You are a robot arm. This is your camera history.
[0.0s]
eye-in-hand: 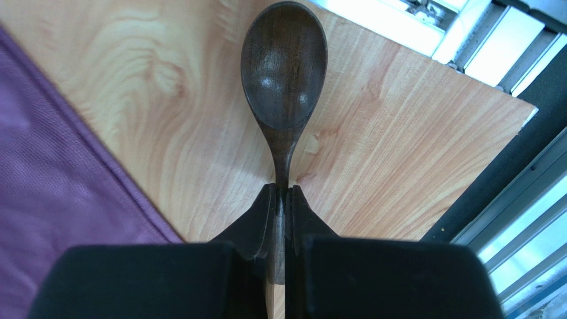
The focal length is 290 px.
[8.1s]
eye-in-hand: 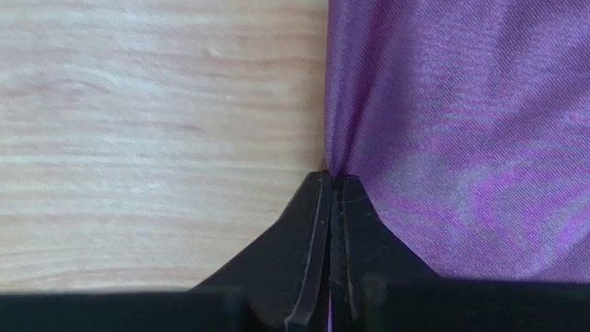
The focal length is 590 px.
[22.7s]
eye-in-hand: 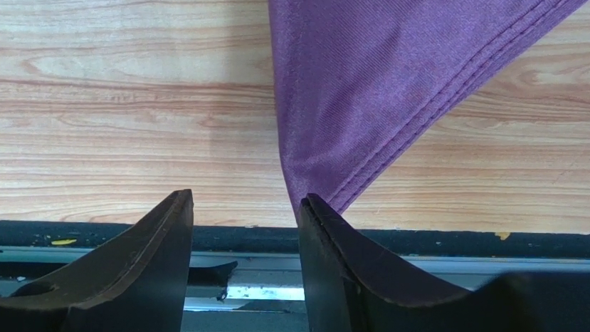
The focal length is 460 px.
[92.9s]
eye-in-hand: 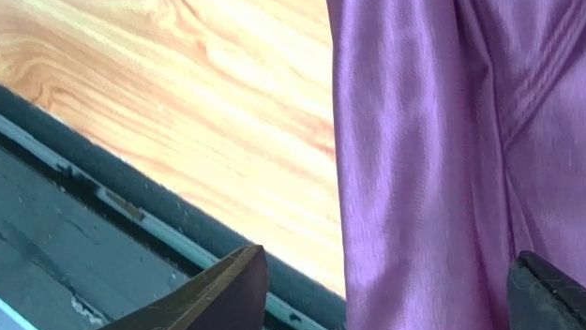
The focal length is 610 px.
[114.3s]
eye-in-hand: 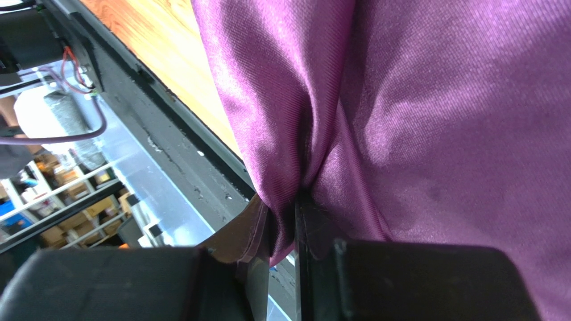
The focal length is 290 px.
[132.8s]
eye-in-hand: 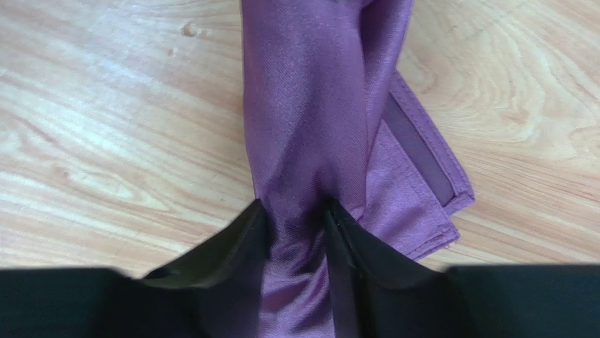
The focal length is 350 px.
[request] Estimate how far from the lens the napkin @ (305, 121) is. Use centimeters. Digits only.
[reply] 12.1
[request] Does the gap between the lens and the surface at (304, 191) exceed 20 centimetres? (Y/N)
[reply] N
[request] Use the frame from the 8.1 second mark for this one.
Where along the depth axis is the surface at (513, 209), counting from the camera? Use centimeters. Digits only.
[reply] 15.6
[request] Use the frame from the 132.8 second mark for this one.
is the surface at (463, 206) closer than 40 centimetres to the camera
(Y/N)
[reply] Y
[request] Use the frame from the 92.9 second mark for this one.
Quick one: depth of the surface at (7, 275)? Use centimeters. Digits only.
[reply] 41.5
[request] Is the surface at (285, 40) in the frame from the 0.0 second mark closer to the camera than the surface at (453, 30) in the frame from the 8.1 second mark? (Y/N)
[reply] Y
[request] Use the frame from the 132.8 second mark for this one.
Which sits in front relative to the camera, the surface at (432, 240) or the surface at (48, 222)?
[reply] surface at (48, 222)
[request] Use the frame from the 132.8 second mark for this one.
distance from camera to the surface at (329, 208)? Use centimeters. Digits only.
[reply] 13.1
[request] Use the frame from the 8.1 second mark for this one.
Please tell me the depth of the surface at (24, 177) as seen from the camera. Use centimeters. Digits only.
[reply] 15.4
